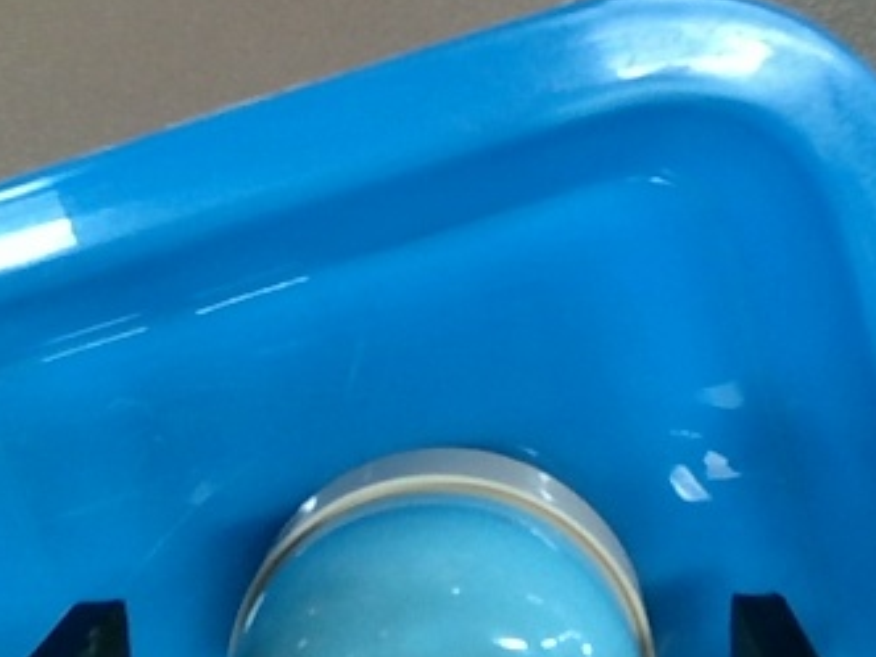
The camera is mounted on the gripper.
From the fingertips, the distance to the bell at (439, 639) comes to 3.7 centimetres.
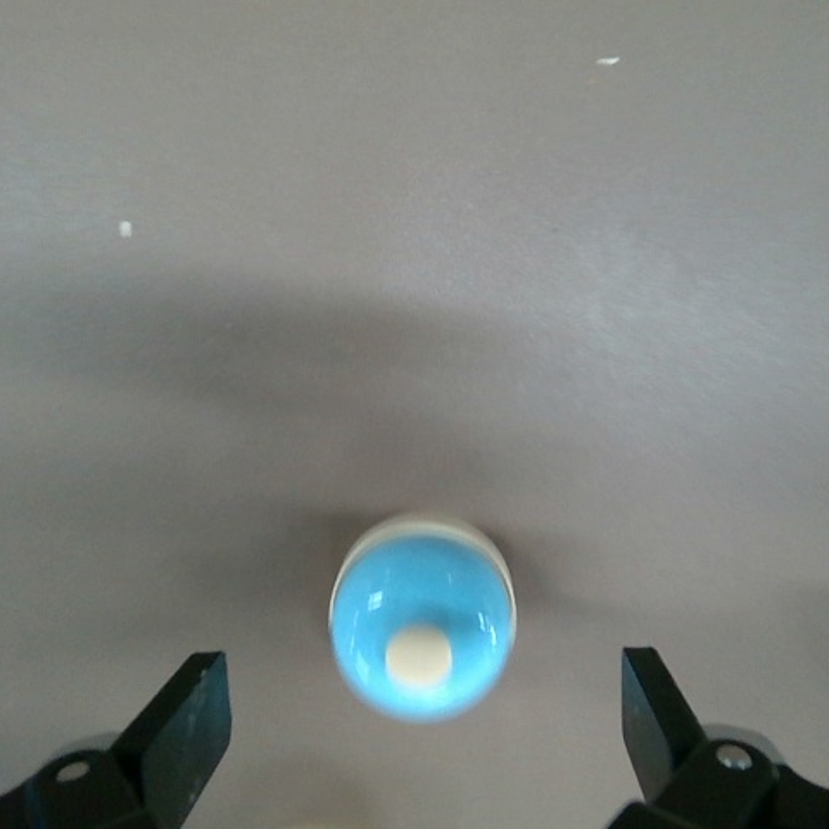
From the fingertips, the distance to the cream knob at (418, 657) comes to 2.6 centimetres.
